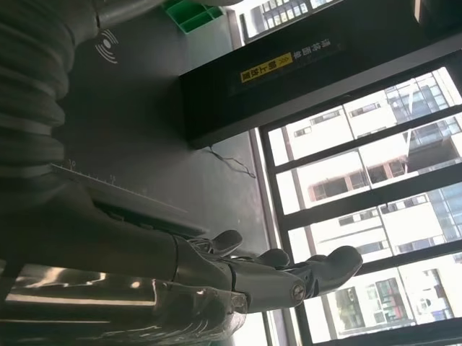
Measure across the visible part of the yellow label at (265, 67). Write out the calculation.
Physical size ≈ 9.2 cm
Edges: (241, 78), (291, 57)
Size in the image = √((291 - 241)² + (78 - 57)²) = 54 px
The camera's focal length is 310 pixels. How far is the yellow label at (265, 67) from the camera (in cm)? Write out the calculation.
Depth = focal length × physical size / size in the image = 310 × 9.2 / 54 = 52.8 cm
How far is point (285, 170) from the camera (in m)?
3.610
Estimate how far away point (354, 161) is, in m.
3.311
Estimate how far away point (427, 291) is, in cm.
263.1
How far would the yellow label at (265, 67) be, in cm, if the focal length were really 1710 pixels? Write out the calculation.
Depth = focal length × physical size / size in the image = 1710 × 9.2 / 54 = 291.3 cm
